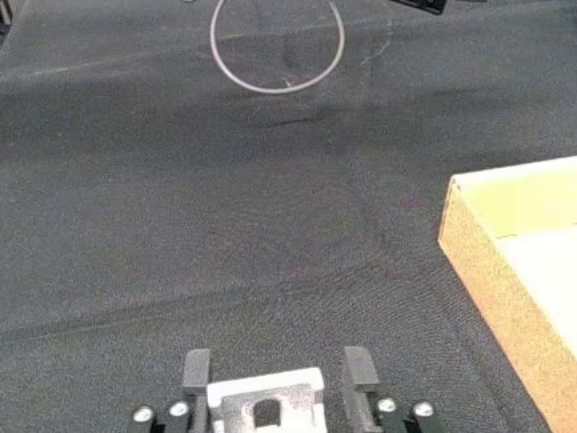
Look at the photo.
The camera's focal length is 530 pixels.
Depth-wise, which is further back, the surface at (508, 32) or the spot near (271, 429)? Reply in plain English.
Farther: the surface at (508, 32)

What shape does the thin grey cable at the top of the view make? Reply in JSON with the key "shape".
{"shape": "curved loop"}

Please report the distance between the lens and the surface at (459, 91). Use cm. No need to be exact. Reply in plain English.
Its depth is about 37 cm.

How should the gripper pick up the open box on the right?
Grip it gently by one wall.

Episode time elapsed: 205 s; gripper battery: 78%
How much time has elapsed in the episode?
205 s

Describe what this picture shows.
A gripper's jaws are at the bottom edge, above a dark cloth-covered surface with an open box on the right and a curved grey cable at the top.

